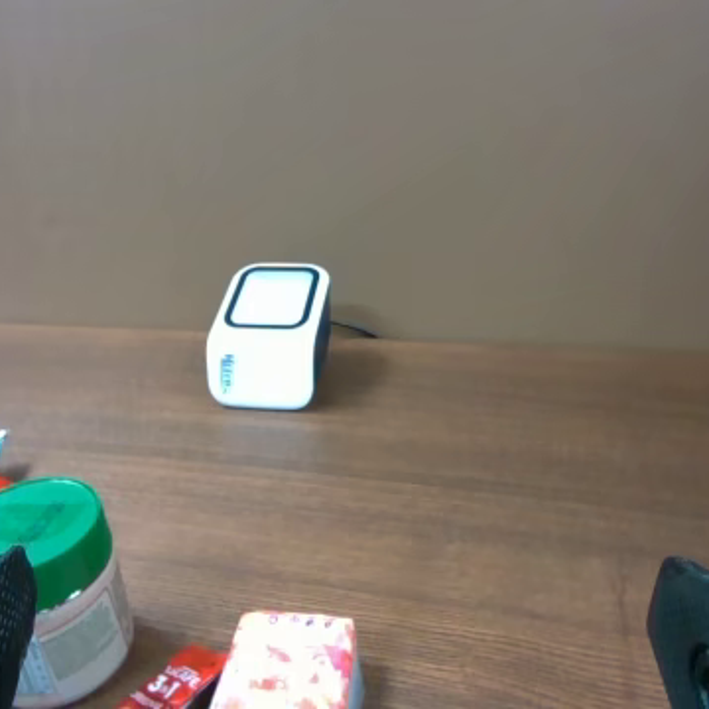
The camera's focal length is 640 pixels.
> If the wrist turned the camera away from the small red packet near x=193, y=668, would it be turning left or right?
right
> If a cover slid in from the right edge of the image, would the green lid be hidden before or after the small red packet near x=193, y=668?
after
> If y increases upward from the bottom of the image, is the y of the small red packet near x=193, y=668 minus the y of the green lid negative or positive?
negative
> If y counts upward from the bottom of the image, does max(y of the green lid, y of the small red packet near x=193, y=668) equal the y of the green lid?
yes
